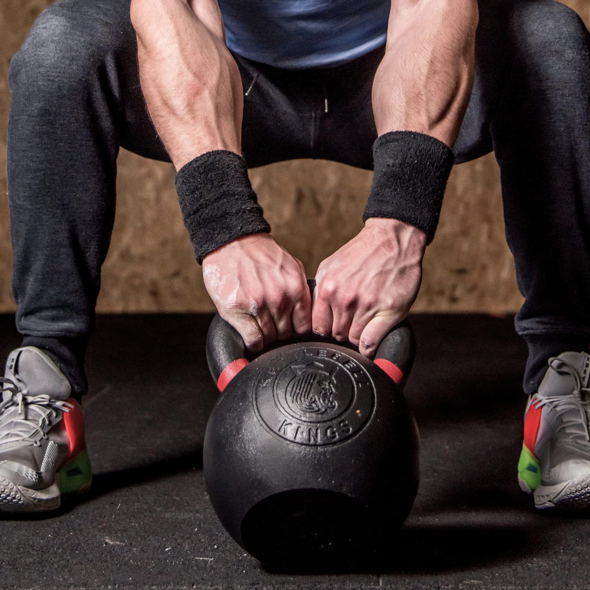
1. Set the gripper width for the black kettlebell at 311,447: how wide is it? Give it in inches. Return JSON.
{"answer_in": 7.6}
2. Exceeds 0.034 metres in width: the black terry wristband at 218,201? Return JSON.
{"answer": true}
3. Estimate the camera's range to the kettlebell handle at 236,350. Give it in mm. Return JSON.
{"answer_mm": 1011}
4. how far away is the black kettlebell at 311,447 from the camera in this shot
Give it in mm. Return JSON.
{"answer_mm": 905}
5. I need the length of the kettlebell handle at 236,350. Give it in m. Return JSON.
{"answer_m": 0.204}
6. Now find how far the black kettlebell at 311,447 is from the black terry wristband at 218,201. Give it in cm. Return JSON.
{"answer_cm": 28.7}
